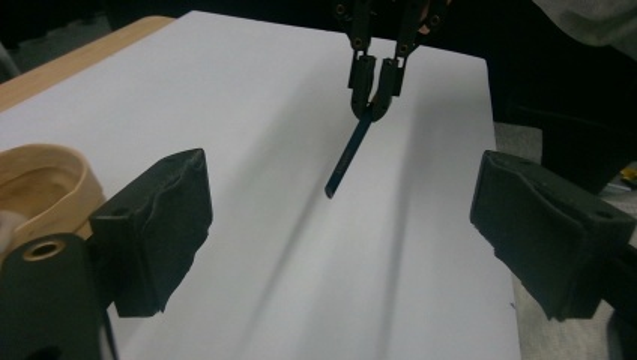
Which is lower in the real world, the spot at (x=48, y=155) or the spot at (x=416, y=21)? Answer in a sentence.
Of the spot at (x=48, y=155) and the spot at (x=416, y=21), the spot at (x=48, y=155) is lower.
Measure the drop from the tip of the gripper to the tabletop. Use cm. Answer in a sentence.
The tool tip's height over the tabletop is 12.4 cm.
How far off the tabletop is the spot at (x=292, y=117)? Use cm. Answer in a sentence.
Relative to the tabletop, the height of the spot at (x=292, y=117) is 0.0 cm.
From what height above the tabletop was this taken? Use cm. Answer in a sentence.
The camera is 20.2 cm above the tabletop.
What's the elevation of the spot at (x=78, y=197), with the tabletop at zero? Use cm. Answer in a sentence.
The spot at (x=78, y=197) is 7.2 cm above the tabletop.
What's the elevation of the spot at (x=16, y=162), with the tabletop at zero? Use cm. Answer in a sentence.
Measured up from the tabletop, the spot at (x=16, y=162) is at 7.0 cm.
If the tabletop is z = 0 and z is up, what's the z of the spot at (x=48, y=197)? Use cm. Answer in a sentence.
The spot at (x=48, y=197) is 4.4 cm above the tabletop.
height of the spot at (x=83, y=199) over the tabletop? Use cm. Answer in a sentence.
Relative to the tabletop, the height of the spot at (x=83, y=199) is 6.8 cm.
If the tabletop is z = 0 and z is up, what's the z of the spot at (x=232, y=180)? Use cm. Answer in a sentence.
Relative to the tabletop, the height of the spot at (x=232, y=180) is 0.0 cm.
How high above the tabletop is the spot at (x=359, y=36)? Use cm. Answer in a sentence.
The spot at (x=359, y=36) is 12.7 cm above the tabletop.
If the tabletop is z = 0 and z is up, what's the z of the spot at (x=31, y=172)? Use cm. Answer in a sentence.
Relative to the tabletop, the height of the spot at (x=31, y=172) is 6.1 cm.
